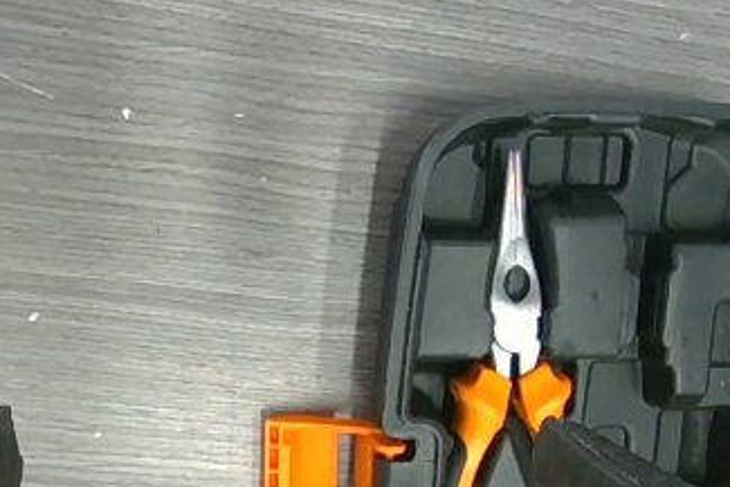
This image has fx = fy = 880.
Operator: When passing the orange latch seen at (299,443) over to the pliers seen at (519,380), does the object travel rightward in the photo?
Robot: yes
Operator: If someone meant to list the orange latch seen at (299,443) and the pliers seen at (519,380) from left to right but mistakenly went right to left, which would they name first, the pliers seen at (519,380) or the orange latch seen at (299,443)?
Robot: the pliers
